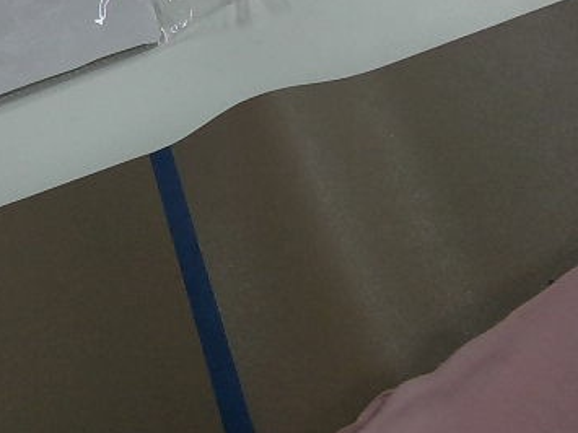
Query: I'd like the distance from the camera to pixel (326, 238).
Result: 29.6 cm
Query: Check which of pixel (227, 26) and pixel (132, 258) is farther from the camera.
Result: pixel (227, 26)
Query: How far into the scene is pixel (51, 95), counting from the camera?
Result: 49.4 cm
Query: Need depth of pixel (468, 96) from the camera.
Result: 31.7 cm
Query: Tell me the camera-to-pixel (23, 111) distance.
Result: 49.0 cm
